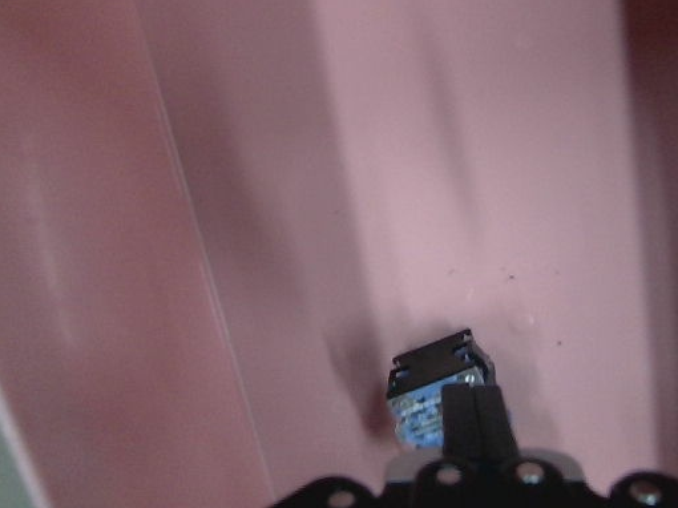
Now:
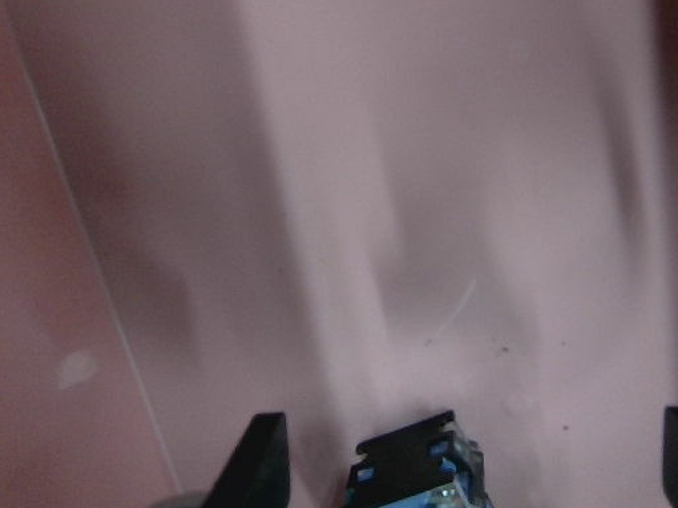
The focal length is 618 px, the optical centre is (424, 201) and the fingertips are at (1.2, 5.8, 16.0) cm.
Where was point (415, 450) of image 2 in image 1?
[442, 354]
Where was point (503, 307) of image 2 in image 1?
[510, 243]
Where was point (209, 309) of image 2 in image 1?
[279, 247]
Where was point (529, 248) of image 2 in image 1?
[531, 195]
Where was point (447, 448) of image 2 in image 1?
[467, 350]
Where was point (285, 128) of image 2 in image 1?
[346, 99]
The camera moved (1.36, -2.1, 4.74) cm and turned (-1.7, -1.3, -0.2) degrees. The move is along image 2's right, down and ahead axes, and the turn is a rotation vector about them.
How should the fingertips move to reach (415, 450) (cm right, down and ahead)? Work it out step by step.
In image 1: (442, 354)
Lens distortion: small
Without the rotation = (442, 354) rotated by (1.7, 1.3, 0.2) degrees = (455, 335)
Shift in y = 335 − 450 = -115 px
Pixels from centre = 335 − 201 = 134 px
Depth = (focal length × move down − pixels from centre × move ahead) / shift = (618 × (-2.1) − 134 × 4.74) / (-115) = (-1297.8 − 635.16) / (-115) = -1932.96 / (-115) = 16.8 cm
Right of the camera = (x − centre x) × depth / focal length = (415 − 424) × 16.8 / 618 = -0.2 cm
Down from the camera = (y − centre y) × depth / focal length = (450 − 201) × 16.8 / 618 = 6.8 cm
From the fingertips = (right, down, depth) − fingertips = (-0.2, 6.8, 16.8) − (1.2, 5.8, 16.0) = (-1.4, 1.0, 0.8) cm
Is that point where the fingertips would close? maybe
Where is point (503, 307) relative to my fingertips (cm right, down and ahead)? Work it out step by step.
In image 1: (510, 243)
Lens distortion: small
Without the rotation = (510, 243) rotated by (1.7, 1.3, 0.2) degrees = (524, 225)
Shift in y = 225 − 307 = -82 px
Pixels from centre = 225 − 201 = 24 px
Depth = (focal length × move down − pixels from centre × move ahead) / shift = (618 × (-2.1) − 24 × 4.74) / (-82) = (-1297.8 − 113.76) / (-82) = -1411.56 / (-82) = 17.2 cm
Right of the camera = (x − centre x) × depth / focal length = (503 − 424) × 17.2 / 618 = 2.2 cm
Down from the camera = (y − centre y) × depth / focal length = (307 − 201) × 17.2 / 618 = 3.0 cm
From the fingertips = (right, down, depth) − fingertips = (2.2, 3.0, 17.2) − (1.2, 5.8, 16.0) = (1.0, -2.8, 1.2) cm
Is that point where the fingertips would close? no
